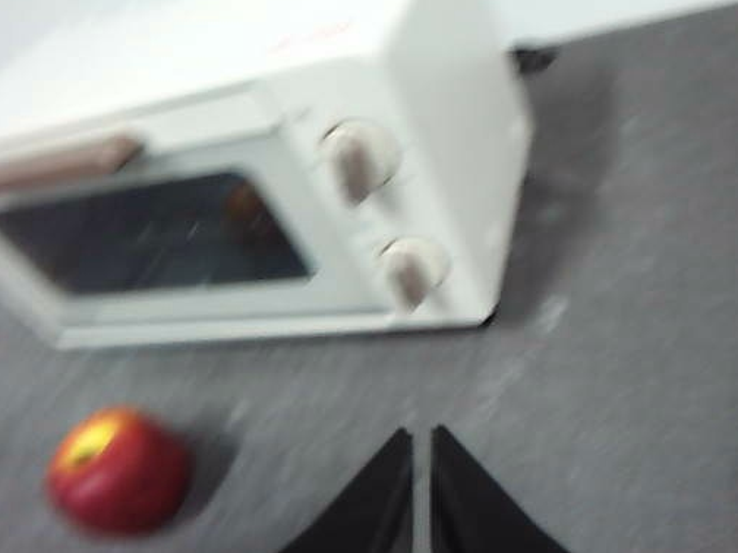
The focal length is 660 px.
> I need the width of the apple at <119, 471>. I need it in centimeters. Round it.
Just about 8 centimeters.
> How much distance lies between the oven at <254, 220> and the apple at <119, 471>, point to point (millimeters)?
I'd say 155 millimeters.
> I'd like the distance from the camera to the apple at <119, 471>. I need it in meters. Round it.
It's about 0.36 meters away.
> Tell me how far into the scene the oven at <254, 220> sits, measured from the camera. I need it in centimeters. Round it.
It's roughly 38 centimeters from the lens.
